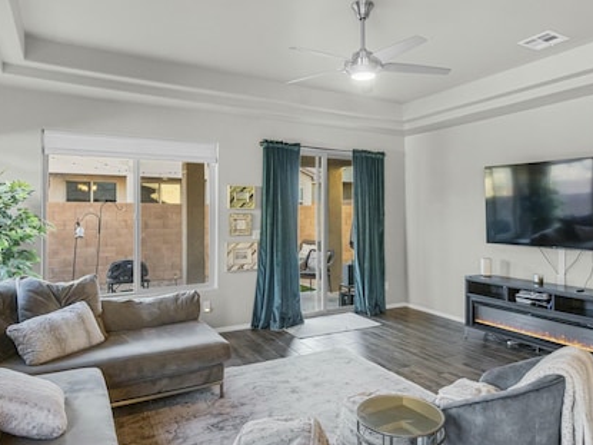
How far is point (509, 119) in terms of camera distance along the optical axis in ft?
16.9

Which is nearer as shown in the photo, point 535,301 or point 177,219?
point 535,301

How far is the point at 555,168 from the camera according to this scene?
175 inches

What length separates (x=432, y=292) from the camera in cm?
628

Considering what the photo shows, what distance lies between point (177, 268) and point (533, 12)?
14.7 ft

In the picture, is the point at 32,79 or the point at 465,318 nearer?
the point at 32,79

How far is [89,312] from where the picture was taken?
141 inches

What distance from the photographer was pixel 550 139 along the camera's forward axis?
4.70 meters

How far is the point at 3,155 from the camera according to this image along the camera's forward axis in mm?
4593

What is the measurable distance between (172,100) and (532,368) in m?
4.29

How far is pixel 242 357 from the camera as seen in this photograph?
4605 mm

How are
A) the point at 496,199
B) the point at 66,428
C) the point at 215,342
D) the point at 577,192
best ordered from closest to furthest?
the point at 66,428 < the point at 215,342 < the point at 577,192 < the point at 496,199

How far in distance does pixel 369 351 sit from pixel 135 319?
2.31m

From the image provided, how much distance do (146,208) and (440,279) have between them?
3.90 metres

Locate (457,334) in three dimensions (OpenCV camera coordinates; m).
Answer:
(1.92, 1.32, 5.24)

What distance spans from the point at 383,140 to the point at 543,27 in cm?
317

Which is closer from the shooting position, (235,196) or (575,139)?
(575,139)

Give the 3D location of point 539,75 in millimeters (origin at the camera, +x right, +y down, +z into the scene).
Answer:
(2400, -1452, 4251)

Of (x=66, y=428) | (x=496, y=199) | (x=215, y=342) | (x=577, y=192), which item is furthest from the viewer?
(x=496, y=199)

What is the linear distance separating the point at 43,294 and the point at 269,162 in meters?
2.93

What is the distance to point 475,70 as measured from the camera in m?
4.65

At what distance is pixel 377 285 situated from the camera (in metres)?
6.41

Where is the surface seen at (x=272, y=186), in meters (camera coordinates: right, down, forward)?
(-0.29, -0.45, 5.71)
